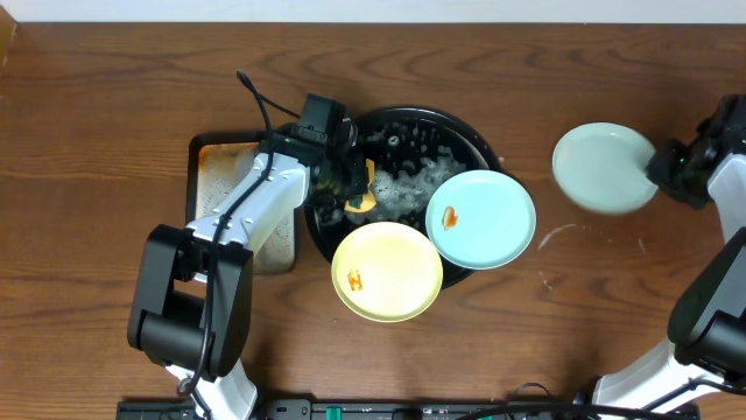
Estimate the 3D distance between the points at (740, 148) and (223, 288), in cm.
59.2
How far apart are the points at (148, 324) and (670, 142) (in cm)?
75.9
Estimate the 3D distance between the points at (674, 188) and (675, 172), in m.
0.039
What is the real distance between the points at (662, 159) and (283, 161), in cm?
57.6
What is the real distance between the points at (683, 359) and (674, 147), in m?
0.411
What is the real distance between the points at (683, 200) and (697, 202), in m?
0.020
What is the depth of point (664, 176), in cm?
80.8
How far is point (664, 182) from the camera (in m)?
0.808
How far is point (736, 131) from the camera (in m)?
0.679
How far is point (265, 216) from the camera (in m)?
0.548
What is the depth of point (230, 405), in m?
0.628
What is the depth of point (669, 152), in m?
0.806
